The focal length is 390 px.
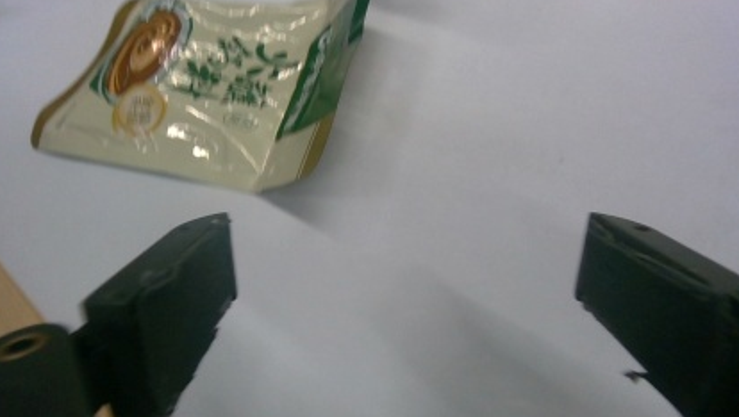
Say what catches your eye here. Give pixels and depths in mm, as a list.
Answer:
- pouch (209,93): 194 mm

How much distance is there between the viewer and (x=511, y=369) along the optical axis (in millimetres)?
128

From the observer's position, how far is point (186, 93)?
7.62 inches

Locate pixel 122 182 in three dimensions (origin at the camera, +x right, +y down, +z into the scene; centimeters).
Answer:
(-11.7, -1.2, 18.3)

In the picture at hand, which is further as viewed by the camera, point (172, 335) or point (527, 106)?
point (527, 106)

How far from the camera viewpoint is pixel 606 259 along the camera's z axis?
8.4 centimetres

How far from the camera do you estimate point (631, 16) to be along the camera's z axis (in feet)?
0.659

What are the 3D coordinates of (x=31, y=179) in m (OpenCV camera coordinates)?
(-0.167, -0.015, 0.192)

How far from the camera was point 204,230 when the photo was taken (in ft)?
0.267

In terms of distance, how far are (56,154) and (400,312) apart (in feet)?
0.629

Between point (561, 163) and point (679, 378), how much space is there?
0.365ft

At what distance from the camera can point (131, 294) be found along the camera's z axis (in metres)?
0.059

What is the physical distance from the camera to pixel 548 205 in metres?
0.154

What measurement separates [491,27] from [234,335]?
197mm

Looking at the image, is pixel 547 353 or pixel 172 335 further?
pixel 547 353

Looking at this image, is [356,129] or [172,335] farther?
[356,129]

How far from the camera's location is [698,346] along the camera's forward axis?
62 millimetres

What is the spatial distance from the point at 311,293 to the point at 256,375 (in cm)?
3.4
